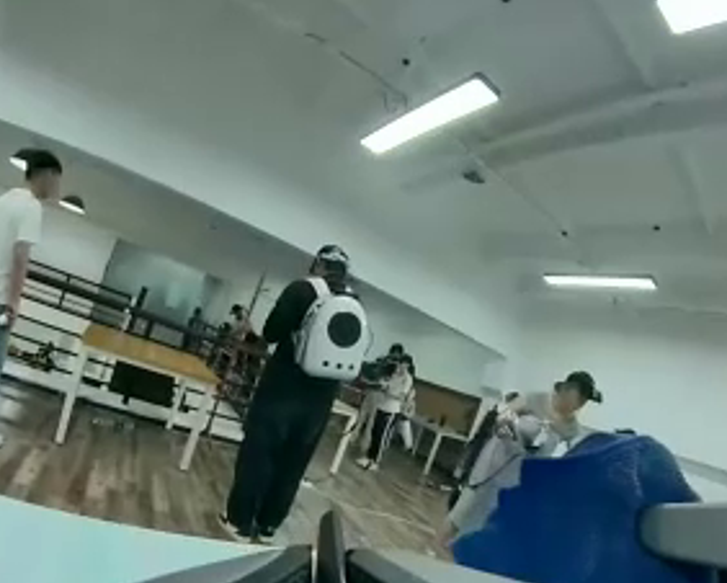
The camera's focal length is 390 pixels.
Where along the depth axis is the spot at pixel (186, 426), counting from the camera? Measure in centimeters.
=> Roughly 335 centimeters
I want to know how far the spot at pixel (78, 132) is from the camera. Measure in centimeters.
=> Roughly 283 centimeters
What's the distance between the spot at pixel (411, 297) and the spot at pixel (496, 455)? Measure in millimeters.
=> Roughly 2757 millimeters
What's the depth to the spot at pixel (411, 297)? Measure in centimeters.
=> Roughly 476 centimeters
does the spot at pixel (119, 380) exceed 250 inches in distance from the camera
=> No
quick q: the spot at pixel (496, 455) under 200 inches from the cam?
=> Yes
